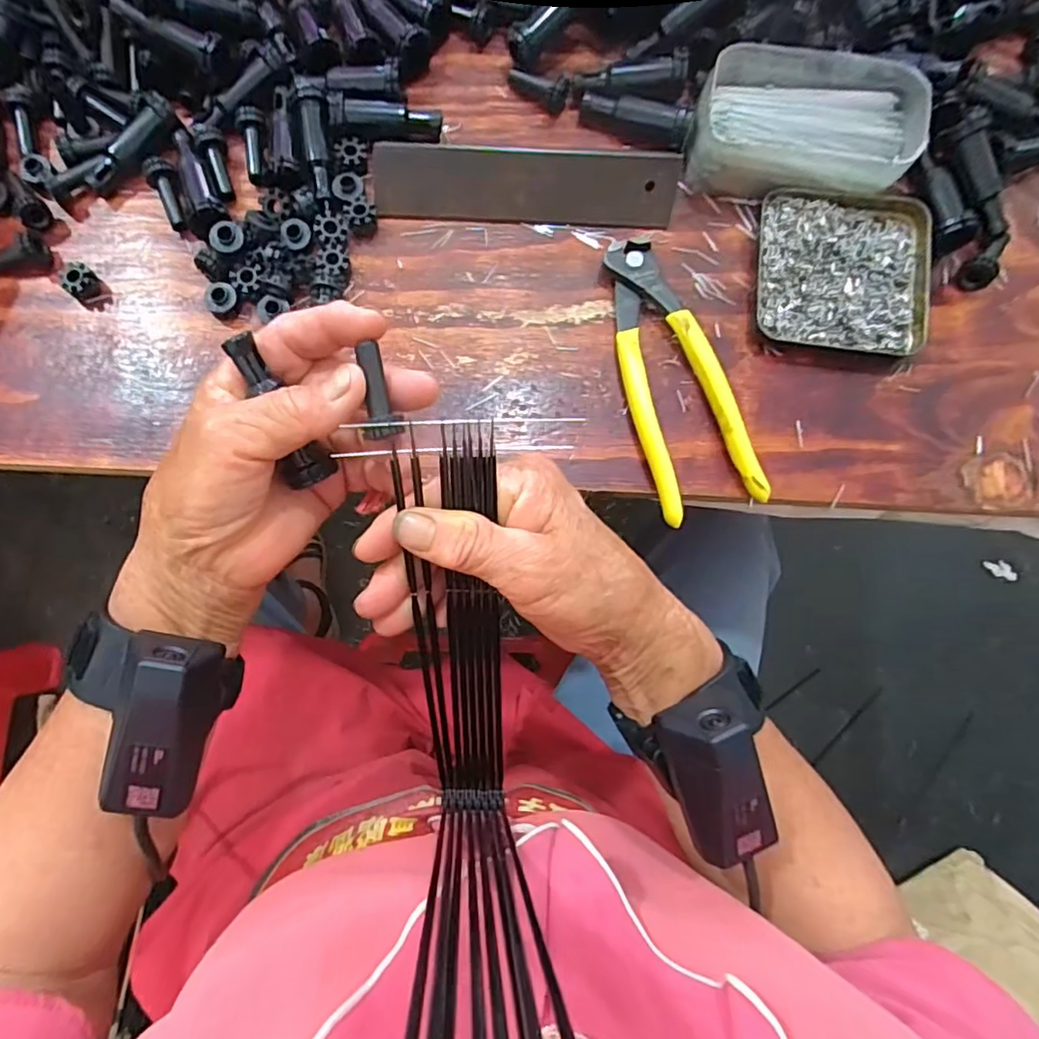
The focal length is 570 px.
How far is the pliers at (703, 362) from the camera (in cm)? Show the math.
Edge pixels: (602, 262), (683, 508)
Real span across the line of sight ≈ 14.7 cm
Span in pixels = √((683 − 602)² + (508 − 262)²) = 259 px
Depth = focal length × real span / span in pixels = 570 × 14.7 / 259 = 32.4 cm
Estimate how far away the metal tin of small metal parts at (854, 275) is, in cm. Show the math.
Edge pixels: (755, 273), (931, 273)
Real span across the line of sight ≈ 10.3 cm
Span in pixels = 931 − 755 = 176 px
Depth = focal length × real span / span in pixels = 570 × 10.3 / 176 = 33.4 cm
